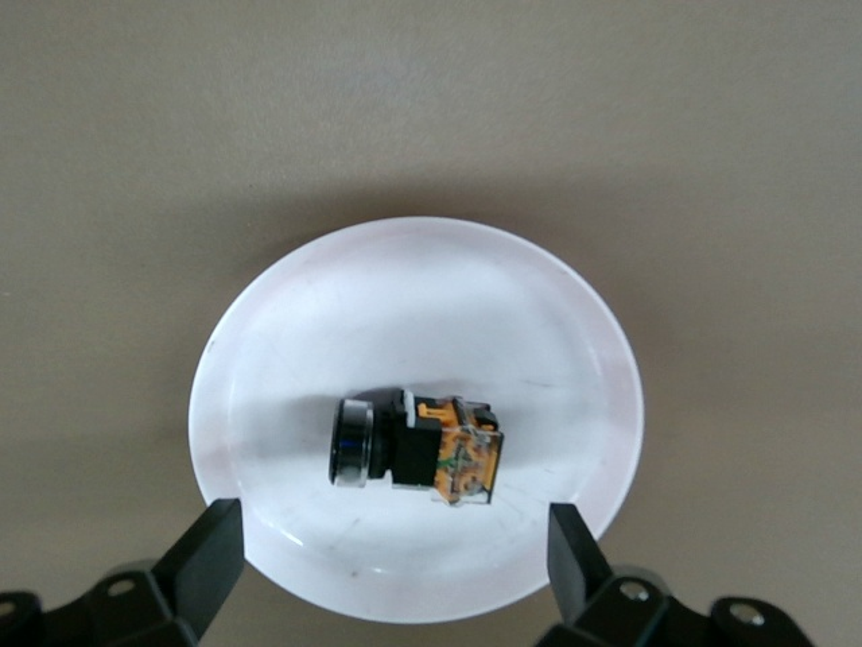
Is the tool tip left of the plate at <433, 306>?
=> Yes.
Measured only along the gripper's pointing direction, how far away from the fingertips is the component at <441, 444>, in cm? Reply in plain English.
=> Along the gripper's pointing direction, the component at <441, 444> lies ahead of the fingertips by 4.0cm.
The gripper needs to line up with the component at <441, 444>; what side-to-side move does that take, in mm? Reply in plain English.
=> The arm's lateral step to align the jaws with the component at <441, 444> is 14mm right.
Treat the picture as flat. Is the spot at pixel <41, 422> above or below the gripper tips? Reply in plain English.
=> The spot at pixel <41, 422> appears above the gripper tips in the picture.
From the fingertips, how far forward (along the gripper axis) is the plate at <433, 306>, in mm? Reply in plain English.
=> Looking down the gripper's axis, the fingertips are behind the plate at <433, 306> by 57mm.
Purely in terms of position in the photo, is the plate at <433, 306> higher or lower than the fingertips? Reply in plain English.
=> The plate at <433, 306> is higher in the photo.
